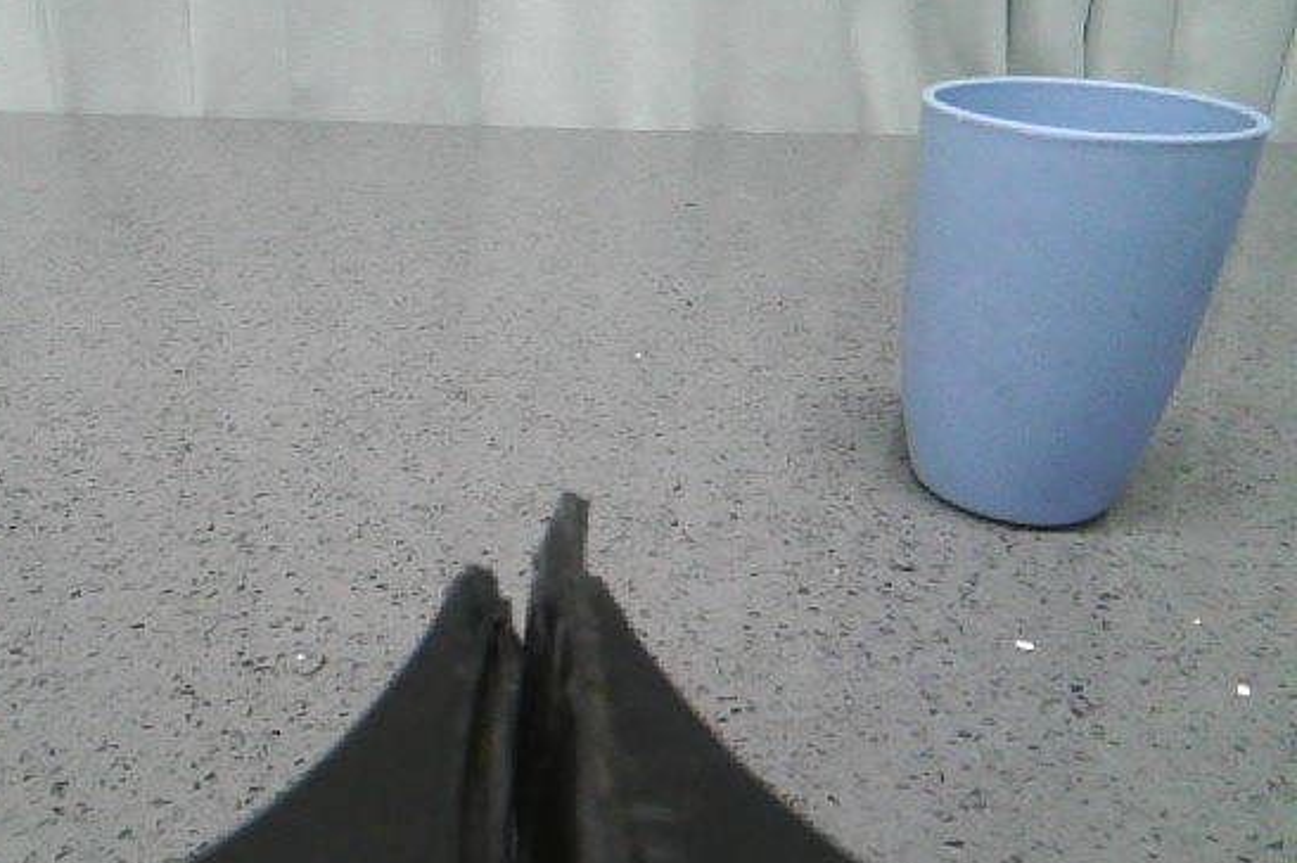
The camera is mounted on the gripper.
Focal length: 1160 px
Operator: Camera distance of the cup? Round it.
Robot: 27 cm
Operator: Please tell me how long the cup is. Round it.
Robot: 12 cm
